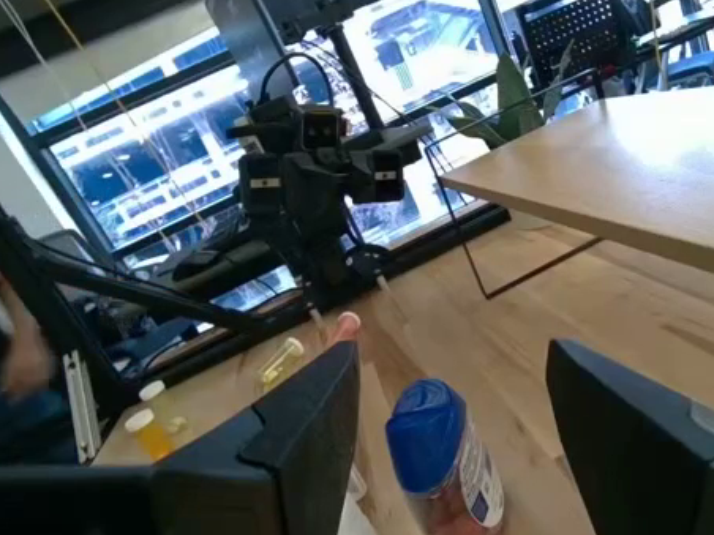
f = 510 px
The straight-line distance between the gripper tips and the bottle @ <446, 471> is 0.168 m.
